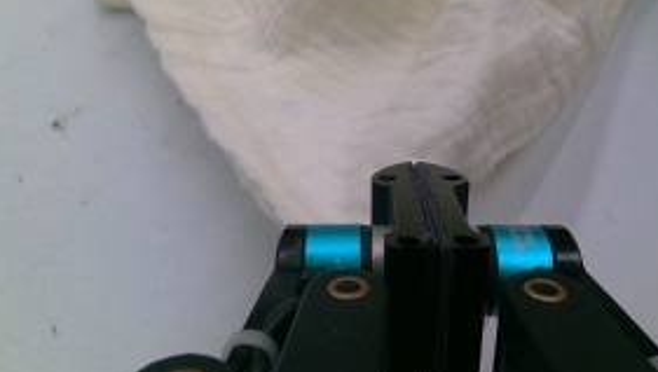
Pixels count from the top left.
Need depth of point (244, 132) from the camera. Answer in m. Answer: Close to 0.187 metres.
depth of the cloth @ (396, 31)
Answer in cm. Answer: 21.3 centimetres, roughly.
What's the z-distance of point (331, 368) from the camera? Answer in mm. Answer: Around 58 millimetres.
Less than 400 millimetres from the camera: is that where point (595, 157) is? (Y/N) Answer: Y
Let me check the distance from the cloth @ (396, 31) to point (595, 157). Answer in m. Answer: It comes to 0.095 metres.
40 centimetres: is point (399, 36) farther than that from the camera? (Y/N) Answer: N
